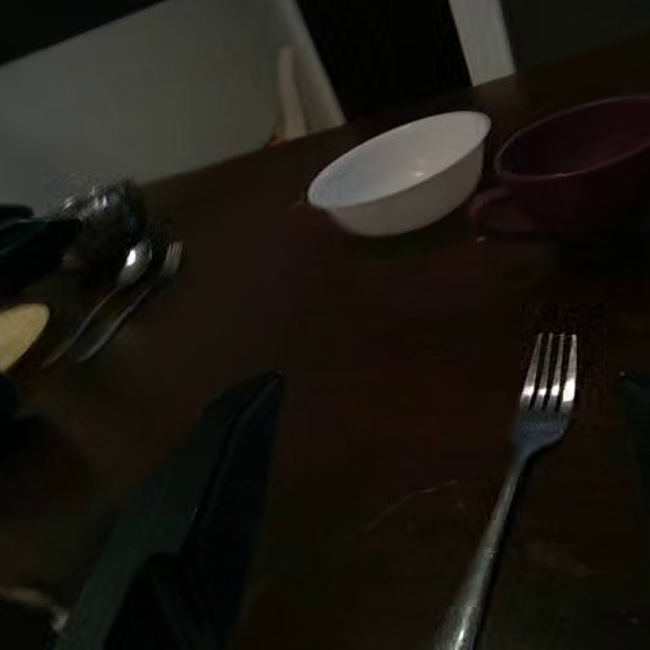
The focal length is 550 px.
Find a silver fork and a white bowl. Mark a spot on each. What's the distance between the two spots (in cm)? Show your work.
Silver fork: at (547, 396), depth ≈ 24.0 cm
White bowl: at (358, 186), depth ≈ 48.1 cm
Difference in the image plane ≈ 17.9 cm
Depth difference = 48.1 - 24.0 = 24.1 cm
Straight-line distance = sqrt(difference in the image plane^2 + depth difference^2) = sqrt(17.9^2 + 24.1^2) = 30.0 cm
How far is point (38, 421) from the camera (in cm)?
40.8
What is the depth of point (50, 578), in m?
0.268
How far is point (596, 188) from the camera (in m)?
0.268
